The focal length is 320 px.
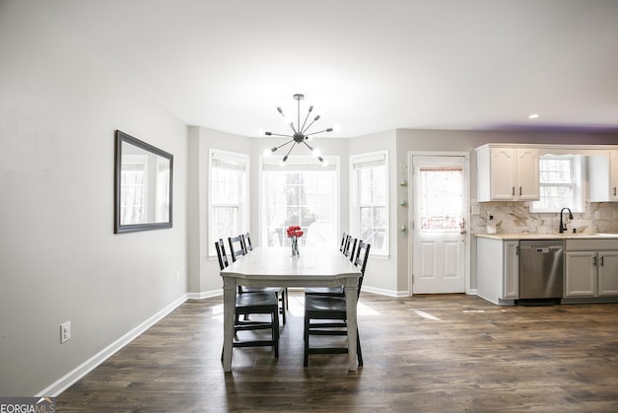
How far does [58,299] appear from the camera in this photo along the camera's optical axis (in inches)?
84.0

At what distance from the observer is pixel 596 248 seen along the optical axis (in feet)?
13.9

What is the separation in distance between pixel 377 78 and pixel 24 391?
132 inches

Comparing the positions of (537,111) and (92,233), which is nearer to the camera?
(92,233)

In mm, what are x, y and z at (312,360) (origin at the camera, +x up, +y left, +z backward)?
(-1256, -33, -2621)

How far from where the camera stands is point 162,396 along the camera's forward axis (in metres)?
2.10

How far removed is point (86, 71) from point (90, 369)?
2246mm

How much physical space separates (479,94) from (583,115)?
1836mm

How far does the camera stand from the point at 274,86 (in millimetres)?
3040

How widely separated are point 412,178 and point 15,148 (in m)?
4.28

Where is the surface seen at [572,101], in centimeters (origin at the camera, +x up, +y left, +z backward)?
(114, -283, -347)

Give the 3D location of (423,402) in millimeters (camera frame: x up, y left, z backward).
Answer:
(-1254, -732, -2052)

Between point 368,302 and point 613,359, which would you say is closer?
point 613,359

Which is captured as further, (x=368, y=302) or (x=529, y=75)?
(x=368, y=302)

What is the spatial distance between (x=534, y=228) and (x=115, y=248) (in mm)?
5410

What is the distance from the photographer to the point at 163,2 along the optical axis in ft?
6.04

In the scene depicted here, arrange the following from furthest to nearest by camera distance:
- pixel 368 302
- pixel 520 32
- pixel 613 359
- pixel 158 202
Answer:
pixel 368 302, pixel 158 202, pixel 613 359, pixel 520 32

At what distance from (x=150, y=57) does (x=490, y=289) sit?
4.73m

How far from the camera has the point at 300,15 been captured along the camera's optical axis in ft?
6.44

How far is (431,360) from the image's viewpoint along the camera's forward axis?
2.62 meters

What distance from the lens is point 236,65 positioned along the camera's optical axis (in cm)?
262

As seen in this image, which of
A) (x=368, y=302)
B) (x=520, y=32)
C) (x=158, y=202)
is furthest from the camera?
(x=368, y=302)

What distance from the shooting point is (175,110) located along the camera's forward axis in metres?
3.83
